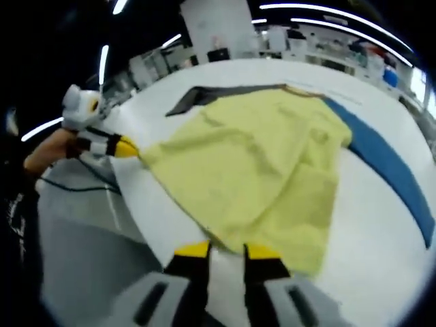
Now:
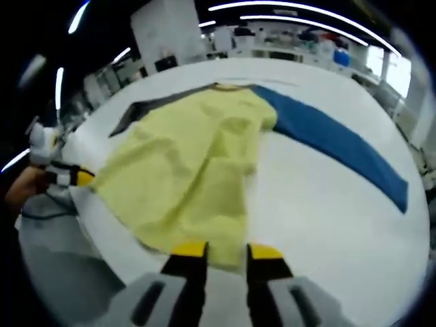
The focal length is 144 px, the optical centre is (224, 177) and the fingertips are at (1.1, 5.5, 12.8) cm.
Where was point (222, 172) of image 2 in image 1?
[321, 183]
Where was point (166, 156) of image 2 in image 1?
[248, 150]
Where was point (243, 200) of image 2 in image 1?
[329, 214]
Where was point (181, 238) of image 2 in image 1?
[262, 241]
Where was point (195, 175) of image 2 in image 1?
[287, 179]
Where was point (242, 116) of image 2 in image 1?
[322, 128]
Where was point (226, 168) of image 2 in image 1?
[325, 181]
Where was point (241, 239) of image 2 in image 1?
[323, 251]
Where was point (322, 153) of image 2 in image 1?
[382, 179]
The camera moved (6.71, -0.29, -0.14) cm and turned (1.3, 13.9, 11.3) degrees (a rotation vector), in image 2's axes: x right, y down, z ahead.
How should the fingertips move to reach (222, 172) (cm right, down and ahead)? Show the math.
Same point in image 1: (321, 183)
Lens distortion: too large to triangulate
Depth by eye ≈ 16.9 cm
Right of the camera = (x - centre x) * depth / focal length = (222 - 224) * 16.9 / 144 = -0.2 cm
Down from the camera = (y - centre y) * depth / focal length = (172 - 177) * 16.9 / 144 = -0.6 cm
Offset = (right, down, depth) - fingertips = (-0.2, -0.6, 16.9) - (1.1, 5.5, 12.8) = (-1.3, -6.1, 4.1) cm
Is that point where the fingertips would close? no
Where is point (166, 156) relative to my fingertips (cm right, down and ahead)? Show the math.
Same point in image 1: (248, 150)
Lens distortion: too large to triangulate
Depth by eye ≈ 21.6 cm
Right of the camera ≈ -9.3 cm
Down from the camera ≈ -3.4 cm
Offset = (right, down, depth) - fingertips = (-9.3, -3.4, 21.6) - (1.1, 5.5, 12.8) = (-10.4, -8.9, 8.8) cm
Is that point where the fingertips would close? no
